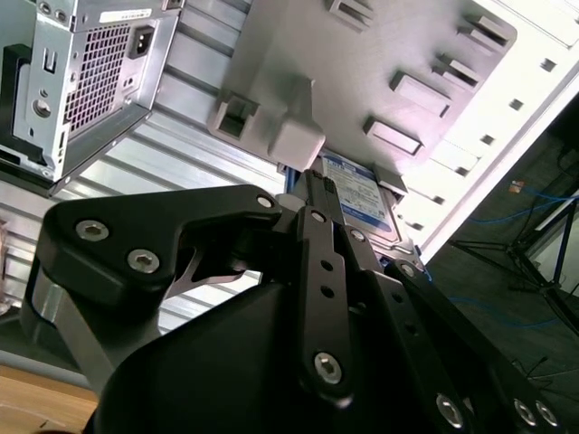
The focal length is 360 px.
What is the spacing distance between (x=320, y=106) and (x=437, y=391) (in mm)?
309

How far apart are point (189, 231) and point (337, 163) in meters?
0.264

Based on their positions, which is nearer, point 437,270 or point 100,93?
point 100,93

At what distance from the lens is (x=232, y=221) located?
103 mm

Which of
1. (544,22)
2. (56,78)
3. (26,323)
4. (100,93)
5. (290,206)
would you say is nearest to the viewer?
(26,323)

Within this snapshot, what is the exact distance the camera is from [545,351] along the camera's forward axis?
5.621 ft

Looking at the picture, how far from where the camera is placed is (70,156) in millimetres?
236

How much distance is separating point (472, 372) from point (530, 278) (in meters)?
1.300

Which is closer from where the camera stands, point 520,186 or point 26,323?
point 26,323

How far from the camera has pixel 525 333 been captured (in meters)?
1.651

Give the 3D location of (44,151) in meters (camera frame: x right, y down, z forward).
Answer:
(-0.137, -0.036, 0.199)

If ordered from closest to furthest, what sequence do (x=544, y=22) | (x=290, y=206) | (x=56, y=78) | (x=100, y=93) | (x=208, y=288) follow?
(x=290, y=206) < (x=56, y=78) < (x=100, y=93) < (x=544, y=22) < (x=208, y=288)

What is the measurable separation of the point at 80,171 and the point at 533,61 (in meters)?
0.389

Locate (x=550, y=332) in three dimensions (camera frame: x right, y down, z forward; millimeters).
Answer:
(1215, 545, 1642)

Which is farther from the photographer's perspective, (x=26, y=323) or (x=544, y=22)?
(x=544, y=22)

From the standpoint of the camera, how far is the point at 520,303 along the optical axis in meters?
1.551

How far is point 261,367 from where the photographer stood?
6.7 cm

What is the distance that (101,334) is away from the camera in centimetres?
6.9

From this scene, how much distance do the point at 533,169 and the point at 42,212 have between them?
4.653 feet

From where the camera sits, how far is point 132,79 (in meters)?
0.309

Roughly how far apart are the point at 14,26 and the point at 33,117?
4.4cm

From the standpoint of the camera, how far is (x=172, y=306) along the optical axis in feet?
1.662

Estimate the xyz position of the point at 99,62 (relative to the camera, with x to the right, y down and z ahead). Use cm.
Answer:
(-12.7, -10.2, 23.8)
